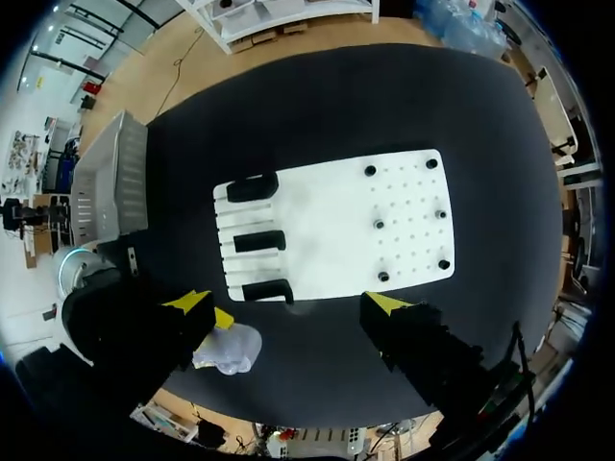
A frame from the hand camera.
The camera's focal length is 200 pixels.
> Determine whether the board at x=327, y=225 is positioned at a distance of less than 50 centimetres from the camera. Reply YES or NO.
YES
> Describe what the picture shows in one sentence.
A fisheye view from above shows a white board with three black pieces in slots on its left and several small dark pegs on its right, lying on a black table between two dark grippers with yellow parts, in a cluttered workshop-like room.
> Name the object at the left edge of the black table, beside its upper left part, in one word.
basket
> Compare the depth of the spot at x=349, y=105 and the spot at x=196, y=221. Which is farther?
the spot at x=196, y=221
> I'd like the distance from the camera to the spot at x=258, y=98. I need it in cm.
24.7 centimetres
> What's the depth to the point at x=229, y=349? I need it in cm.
9.3 centimetres
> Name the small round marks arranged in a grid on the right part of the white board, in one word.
dots
